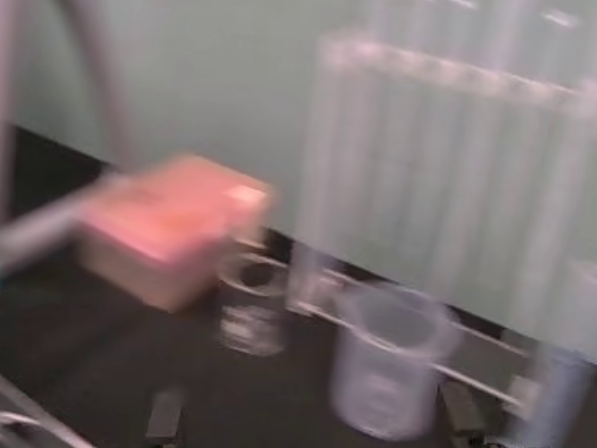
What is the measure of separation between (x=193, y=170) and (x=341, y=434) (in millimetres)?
231

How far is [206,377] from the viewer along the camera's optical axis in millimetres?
374

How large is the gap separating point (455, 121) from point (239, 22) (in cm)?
29.8

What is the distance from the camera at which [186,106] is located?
34.12 inches

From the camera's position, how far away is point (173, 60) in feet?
2.766

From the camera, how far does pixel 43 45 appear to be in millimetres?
973

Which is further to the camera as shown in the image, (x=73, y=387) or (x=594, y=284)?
(x=73, y=387)

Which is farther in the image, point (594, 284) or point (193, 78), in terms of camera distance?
point (193, 78)

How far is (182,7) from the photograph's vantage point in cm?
79.6

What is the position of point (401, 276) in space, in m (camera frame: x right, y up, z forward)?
(0.126, -0.064, 0.780)

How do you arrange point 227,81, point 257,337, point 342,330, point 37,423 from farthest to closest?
point 227,81 → point 342,330 → point 257,337 → point 37,423

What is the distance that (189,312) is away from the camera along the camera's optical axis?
421 millimetres

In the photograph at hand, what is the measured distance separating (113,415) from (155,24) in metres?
0.623

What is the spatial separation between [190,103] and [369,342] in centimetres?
61.2

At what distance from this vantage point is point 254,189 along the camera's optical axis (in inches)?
18.20

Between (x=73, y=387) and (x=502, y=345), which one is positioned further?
(x=502, y=345)

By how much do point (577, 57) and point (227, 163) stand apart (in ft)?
1.535

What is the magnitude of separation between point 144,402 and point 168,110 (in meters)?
0.604

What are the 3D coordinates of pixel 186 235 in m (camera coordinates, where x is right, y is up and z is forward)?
(-0.074, -0.007, 0.407)

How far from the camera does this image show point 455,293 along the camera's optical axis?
73.2cm

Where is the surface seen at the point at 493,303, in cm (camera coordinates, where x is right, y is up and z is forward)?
(21.7, -8.8, 70.9)

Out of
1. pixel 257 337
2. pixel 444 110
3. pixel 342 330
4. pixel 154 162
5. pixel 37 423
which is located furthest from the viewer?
pixel 154 162

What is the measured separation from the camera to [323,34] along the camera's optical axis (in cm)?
70.8
